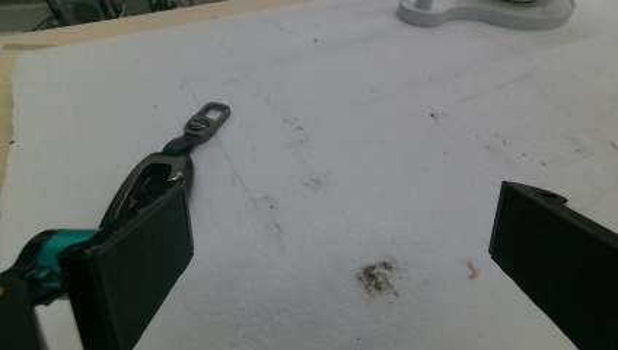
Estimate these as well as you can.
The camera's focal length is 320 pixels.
Compute the depth of the surface at <191, 175> in camera coordinates. I need it in cm. No need to be exact. Leave out the unit.
=> 20
Estimate depth: the dark key fob near <156, 171>. I need it in cm. No need to be exact. Leave out the unit.
=> 20
depth of the surface at <407, 98>
I need it in cm. No need to be exact. Leave out the unit.
=> 28
What is the depth value of the surface at <51, 41>, in cm? No need to be exact. Leave out the unit.
=> 34
Next: the surface at <502, 251> or the surface at <436, 169>, which is closer to the camera?
=> surface at <502, 251>
Estimate the distance between the camera and the surface at <21, 169>. I need it in cm. No need to be exact. Leave out the unit.
=> 21
